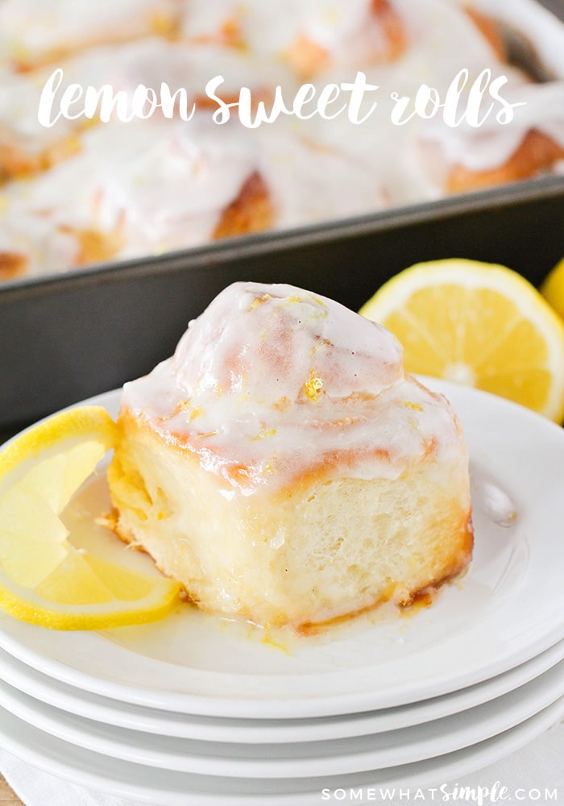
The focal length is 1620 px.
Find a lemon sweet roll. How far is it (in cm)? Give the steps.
Location: (292, 463)
Edge pixels: (131, 383), (470, 554)
Span in pixels = √((470 − 131)² + (554 − 383)²) = 380 px
Real span ≈ 9.3 cm
Distance from the camera = focal length × real span ÷ span in pixels = 1620 × 9.3 ÷ 380 = 39.6 cm
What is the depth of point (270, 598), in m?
0.392
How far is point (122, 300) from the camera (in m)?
0.525
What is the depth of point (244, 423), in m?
0.392
